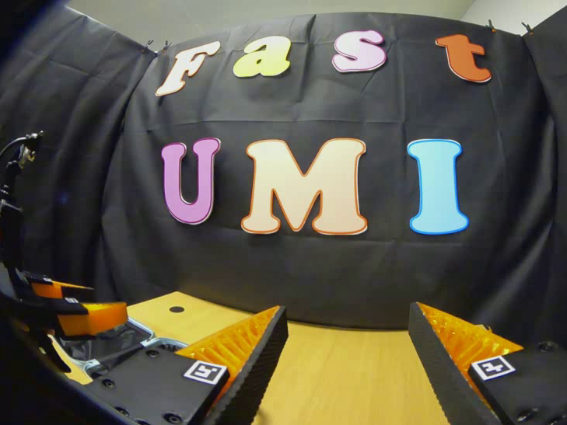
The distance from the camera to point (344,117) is 26.6 in.
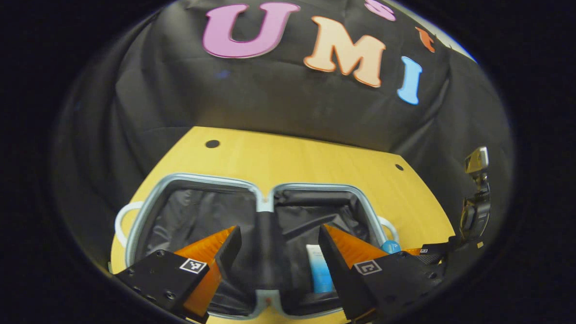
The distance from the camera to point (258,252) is 7.0 in.
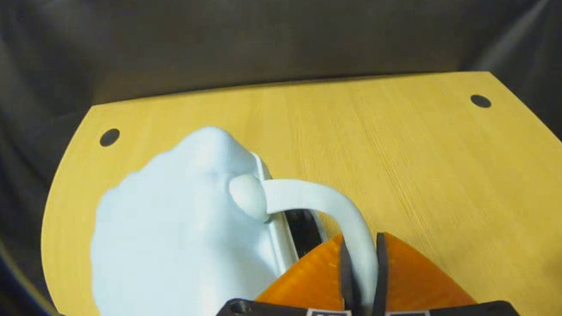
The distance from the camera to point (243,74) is 21.8 in.
